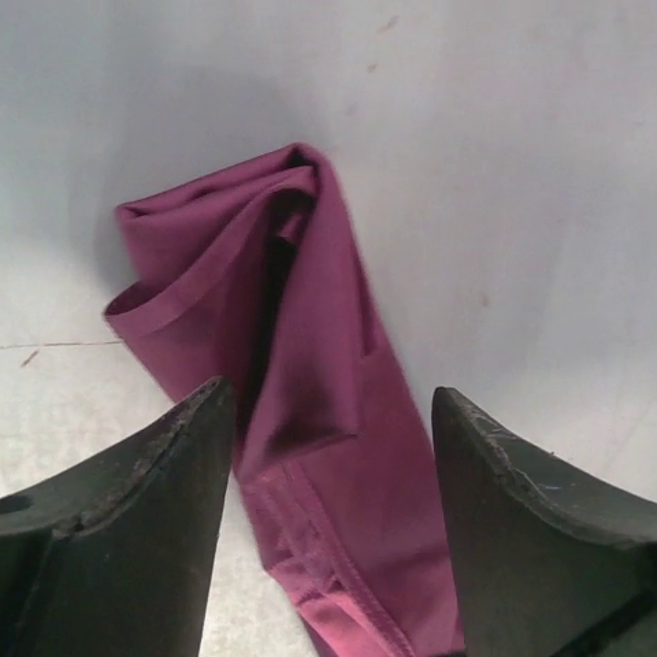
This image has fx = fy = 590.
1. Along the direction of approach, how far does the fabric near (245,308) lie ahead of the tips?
About 3.1 centimeters.
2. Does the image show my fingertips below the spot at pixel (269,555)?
No.
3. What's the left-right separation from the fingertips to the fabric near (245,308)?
Looks like 2.4 centimeters left.
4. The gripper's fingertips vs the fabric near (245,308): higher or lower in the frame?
The gripper's fingertips are lower in the frame.
